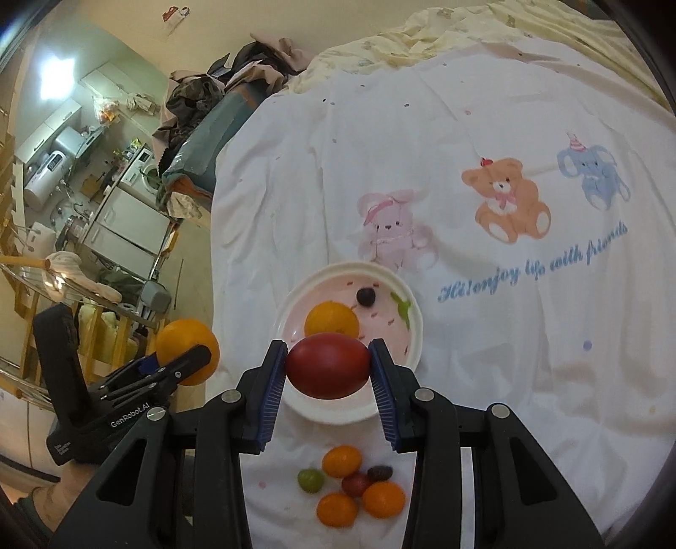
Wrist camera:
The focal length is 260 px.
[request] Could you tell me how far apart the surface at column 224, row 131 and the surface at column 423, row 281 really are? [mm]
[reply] 605 mm
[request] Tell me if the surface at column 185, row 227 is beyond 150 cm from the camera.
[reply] yes
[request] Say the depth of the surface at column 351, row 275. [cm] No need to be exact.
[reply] 34 cm
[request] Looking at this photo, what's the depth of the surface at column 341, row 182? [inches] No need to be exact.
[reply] 16 in
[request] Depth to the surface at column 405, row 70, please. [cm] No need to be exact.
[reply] 50 cm
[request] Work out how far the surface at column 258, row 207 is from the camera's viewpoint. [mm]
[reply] 490 mm
